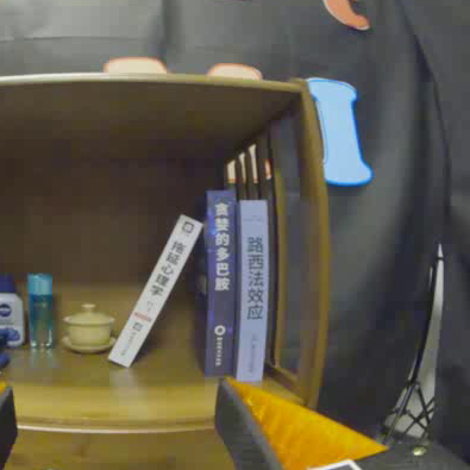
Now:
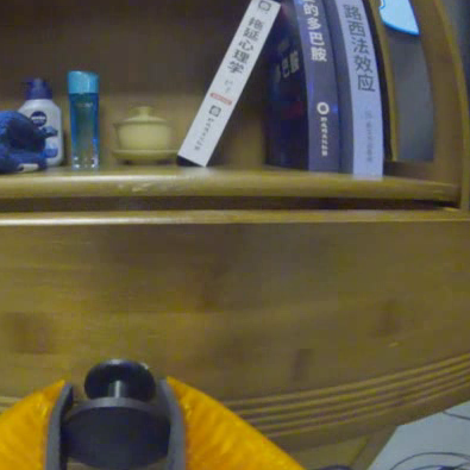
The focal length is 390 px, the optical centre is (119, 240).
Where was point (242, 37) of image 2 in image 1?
[164, 261]
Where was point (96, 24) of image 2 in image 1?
[55, 213]
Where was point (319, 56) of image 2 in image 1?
[222, 286]
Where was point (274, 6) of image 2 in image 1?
[196, 228]
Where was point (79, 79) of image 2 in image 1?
[36, 282]
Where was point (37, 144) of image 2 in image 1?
[1, 349]
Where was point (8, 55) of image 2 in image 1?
out of view
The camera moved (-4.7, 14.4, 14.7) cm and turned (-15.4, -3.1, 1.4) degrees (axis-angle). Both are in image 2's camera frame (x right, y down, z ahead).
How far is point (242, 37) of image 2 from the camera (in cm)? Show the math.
Match in image 1: (164, 261)
Lens distortion: too large to triangulate
Depth ≈ 35.6 cm
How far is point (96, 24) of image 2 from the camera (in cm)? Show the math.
Match in image 1: (55, 213)
Lens distortion: too large to triangulate
Depth ≈ 50.9 cm
